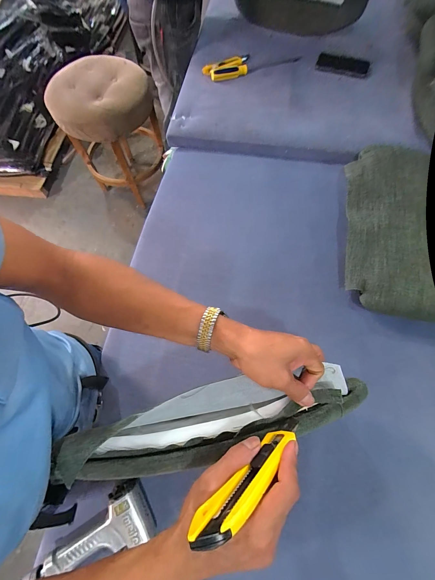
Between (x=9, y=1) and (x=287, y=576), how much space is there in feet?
8.843

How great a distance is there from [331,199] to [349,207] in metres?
0.046

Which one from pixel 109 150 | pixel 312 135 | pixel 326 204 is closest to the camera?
pixel 326 204

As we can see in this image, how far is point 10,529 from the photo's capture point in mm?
235

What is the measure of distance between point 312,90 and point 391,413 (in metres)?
0.847

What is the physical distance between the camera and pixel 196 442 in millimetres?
304

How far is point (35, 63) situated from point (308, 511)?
2417 millimetres

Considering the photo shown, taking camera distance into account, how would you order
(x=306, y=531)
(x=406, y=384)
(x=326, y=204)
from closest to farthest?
(x=306, y=531) < (x=406, y=384) < (x=326, y=204)

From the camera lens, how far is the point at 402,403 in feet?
1.584

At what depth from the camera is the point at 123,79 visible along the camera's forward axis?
45.04 inches

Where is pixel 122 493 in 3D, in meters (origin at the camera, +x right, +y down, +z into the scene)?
(-0.158, 0.339, 0.421)

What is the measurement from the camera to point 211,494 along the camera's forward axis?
22.9cm

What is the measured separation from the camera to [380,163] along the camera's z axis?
614 mm

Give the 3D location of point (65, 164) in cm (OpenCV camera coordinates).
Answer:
(-108.0, -89.2, 179.8)

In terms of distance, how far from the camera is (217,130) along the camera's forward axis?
2.376 feet

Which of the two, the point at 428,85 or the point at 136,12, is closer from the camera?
the point at 428,85

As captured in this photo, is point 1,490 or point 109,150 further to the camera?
point 109,150

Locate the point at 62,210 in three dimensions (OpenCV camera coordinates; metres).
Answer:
(-0.941, -0.482, 1.531)

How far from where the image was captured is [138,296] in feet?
0.951

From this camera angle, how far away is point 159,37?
2.508 ft

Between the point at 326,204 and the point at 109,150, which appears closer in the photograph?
the point at 326,204

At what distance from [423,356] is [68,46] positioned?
2.800 m

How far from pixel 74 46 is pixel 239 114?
6.722 feet
